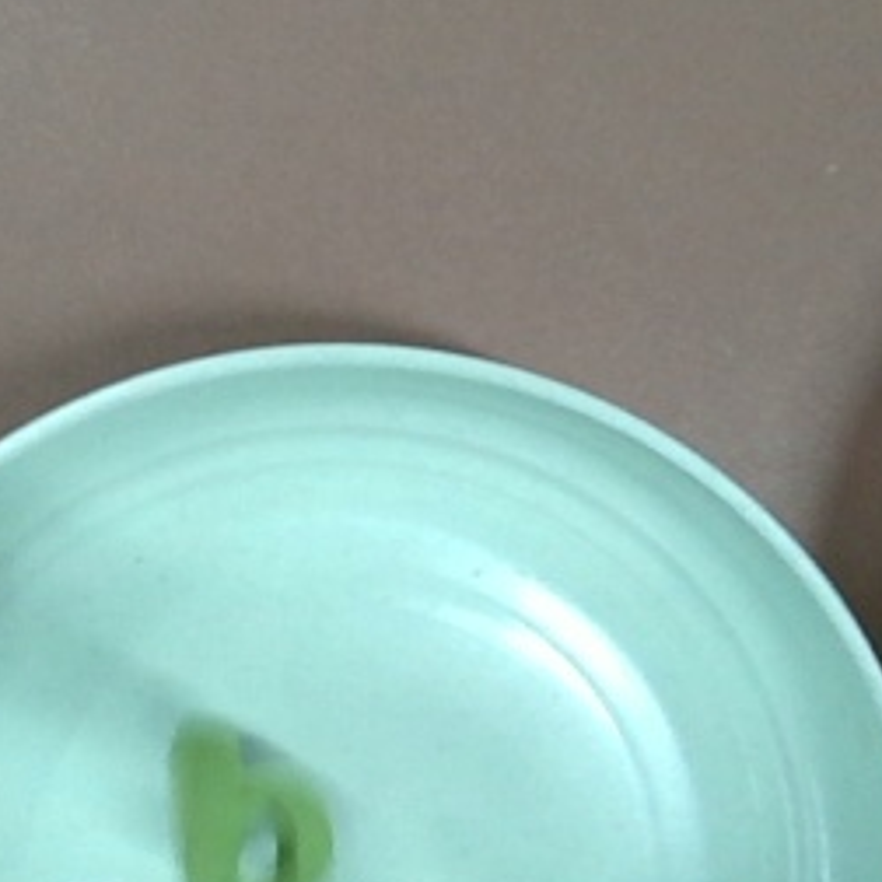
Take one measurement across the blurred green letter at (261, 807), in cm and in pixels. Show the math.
True size ≈ 2.4 cm
Edges: (176, 815), (315, 803)
Size in the image = √((315 − 176)² + (815 − 803)²) = 140 px
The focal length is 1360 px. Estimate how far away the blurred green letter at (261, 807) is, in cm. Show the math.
Depth = focal length × true size / size in the image = 1360 × 2.4 / 140 = 23.3 cm
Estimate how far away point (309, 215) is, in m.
0.229
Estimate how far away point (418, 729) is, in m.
0.236
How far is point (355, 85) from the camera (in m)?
0.226
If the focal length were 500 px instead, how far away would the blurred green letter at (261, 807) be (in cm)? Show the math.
Depth = focal length × true size / size in the image = 500 × 2.4 / 140 = 8.6 cm
